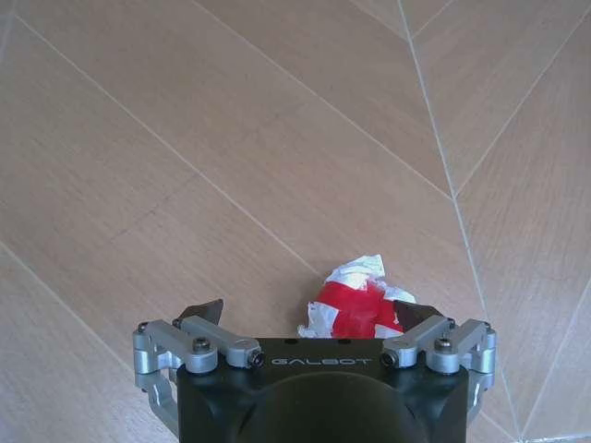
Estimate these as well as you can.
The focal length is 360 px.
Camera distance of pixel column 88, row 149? approx. 30.2cm
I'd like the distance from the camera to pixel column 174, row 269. approx. 27.7cm
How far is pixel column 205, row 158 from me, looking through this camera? approx. 31.5cm
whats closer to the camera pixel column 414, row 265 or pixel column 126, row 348 pixel column 126, row 348
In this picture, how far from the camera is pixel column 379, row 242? approx. 31.1cm
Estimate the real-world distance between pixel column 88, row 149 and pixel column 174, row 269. approx. 12.9cm
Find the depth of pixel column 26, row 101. approx. 30.9cm
